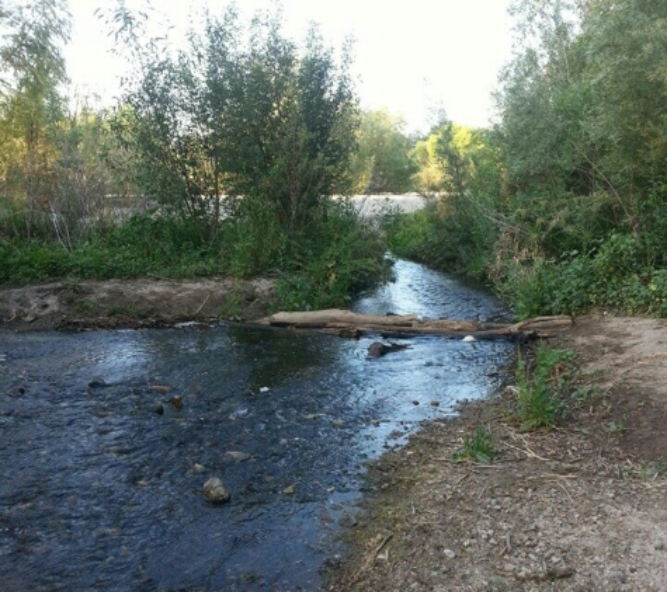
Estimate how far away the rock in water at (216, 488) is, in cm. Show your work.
Opposite edges: (202, 491), (228, 491)
Real size ≈ 22.4 cm
Size in pixels = 228 - 202 = 26 px
Focal length ≈ 680 px
Distance from the camera = focal length × real size / size in pixels = 680 × 22.4 / 26 = 585.8 cm
